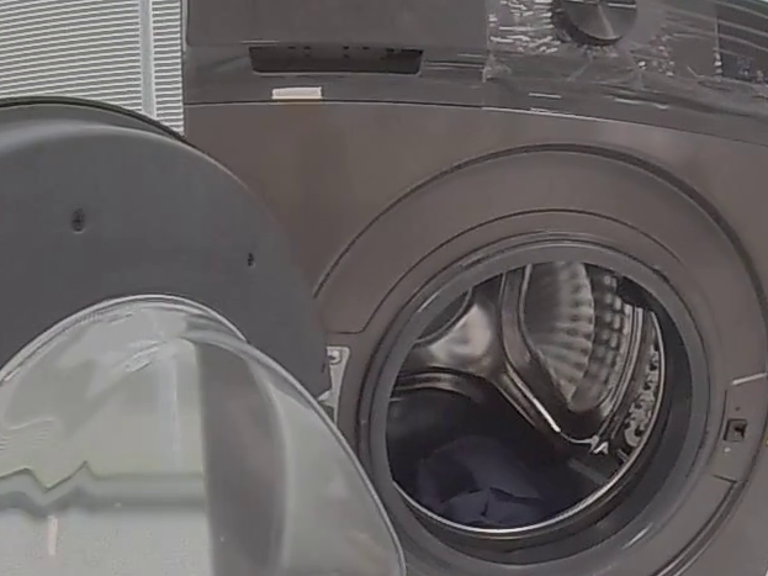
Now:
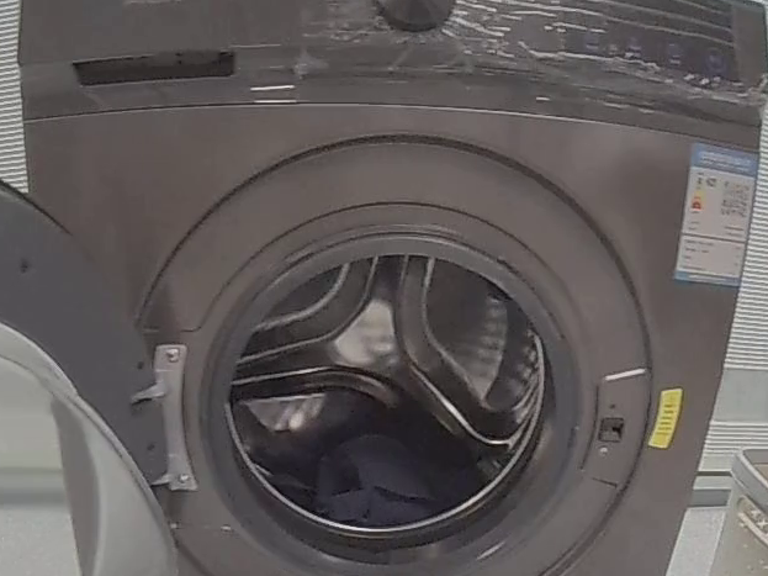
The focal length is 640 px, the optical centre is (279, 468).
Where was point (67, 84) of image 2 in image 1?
[240, 69]
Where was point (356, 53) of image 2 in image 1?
[540, 62]
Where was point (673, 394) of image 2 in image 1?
out of view
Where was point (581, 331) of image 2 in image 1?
[716, 337]
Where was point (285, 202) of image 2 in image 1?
[458, 205]
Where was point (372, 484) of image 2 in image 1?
[488, 485]
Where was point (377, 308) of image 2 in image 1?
[475, 313]
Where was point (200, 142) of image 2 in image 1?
[380, 139]
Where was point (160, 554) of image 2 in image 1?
[383, 563]
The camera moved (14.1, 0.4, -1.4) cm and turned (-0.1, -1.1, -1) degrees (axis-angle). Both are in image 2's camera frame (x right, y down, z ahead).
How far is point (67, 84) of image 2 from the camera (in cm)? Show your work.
Match in image 1: (240, 69)
Lens distortion: too large to triangulate
Depth by eye ≈ 41.6 cm
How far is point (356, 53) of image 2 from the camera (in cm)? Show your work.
Match in image 1: (540, 62)
Lens distortion: too large to triangulate
Depth by eye ≈ 39.6 cm
